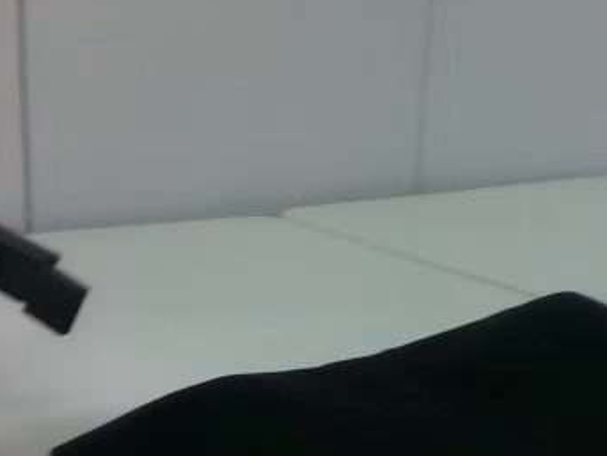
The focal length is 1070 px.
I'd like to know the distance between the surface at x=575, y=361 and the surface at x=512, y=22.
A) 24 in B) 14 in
A

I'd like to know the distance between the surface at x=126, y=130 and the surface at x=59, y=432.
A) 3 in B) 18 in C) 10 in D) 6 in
B

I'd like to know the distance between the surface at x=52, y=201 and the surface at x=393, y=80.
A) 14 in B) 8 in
A

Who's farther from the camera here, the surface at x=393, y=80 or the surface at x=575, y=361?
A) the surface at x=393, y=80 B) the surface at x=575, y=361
A

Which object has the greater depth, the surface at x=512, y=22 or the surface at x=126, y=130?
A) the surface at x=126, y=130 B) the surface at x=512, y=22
B

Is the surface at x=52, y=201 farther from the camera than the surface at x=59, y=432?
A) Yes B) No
A

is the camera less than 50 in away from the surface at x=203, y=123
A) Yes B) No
A

